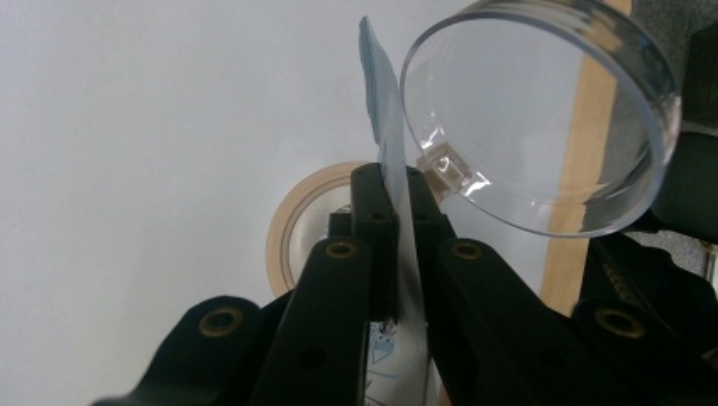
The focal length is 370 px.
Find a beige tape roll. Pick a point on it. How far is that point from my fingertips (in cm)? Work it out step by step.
Where the fingertips would meet: pixel (391, 209), depth ≈ 11.2 cm
Beige tape roll: pixel (327, 180), depth ≈ 15.7 cm
Ahead = object depth - fingertip depth = 15.7 - 11.2 = 4.5 cm
Right of the fingertips ≈ -2.3 cm
Down from the fingertips ≈ -1.2 cm
Straight-line distance = √(ahead² + right² + down²) = √(4.5² + (-2.3)² + (-1.2)²) = 5.2 cm
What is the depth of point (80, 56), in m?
0.240
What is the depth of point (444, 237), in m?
0.087
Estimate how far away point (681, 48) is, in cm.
104.1
